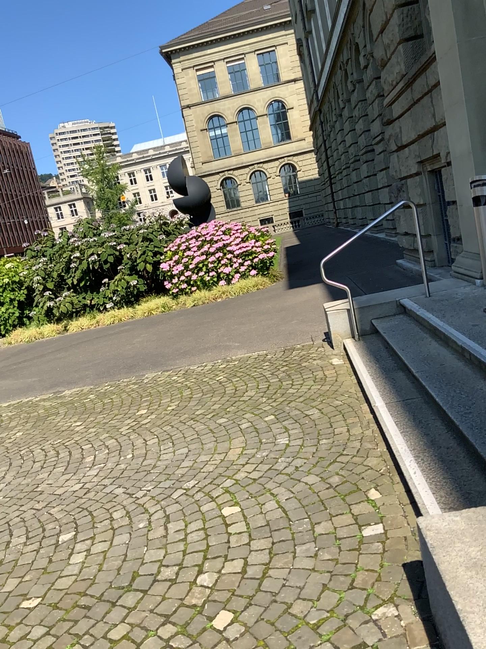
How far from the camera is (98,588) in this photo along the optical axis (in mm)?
2521

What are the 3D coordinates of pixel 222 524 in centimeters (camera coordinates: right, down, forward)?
(-10, 109, 285)

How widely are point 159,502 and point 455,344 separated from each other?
2391 millimetres

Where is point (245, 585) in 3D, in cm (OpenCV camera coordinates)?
(2, 115, 232)

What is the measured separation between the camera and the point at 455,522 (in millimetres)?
1756

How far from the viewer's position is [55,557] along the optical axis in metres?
2.85

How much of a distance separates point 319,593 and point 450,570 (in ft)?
2.58

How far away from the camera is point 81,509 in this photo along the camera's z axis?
3.30m

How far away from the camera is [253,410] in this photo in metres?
4.48

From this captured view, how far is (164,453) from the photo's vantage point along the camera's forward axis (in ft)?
12.9

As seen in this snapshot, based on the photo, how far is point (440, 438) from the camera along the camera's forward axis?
3.04 meters

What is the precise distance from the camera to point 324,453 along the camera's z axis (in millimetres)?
3424

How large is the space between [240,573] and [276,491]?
2.34 ft

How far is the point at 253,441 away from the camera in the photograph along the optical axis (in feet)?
12.7

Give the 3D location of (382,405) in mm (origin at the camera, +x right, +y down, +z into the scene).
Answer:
(991, 622, 3811)

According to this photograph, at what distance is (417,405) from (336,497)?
3.37 feet
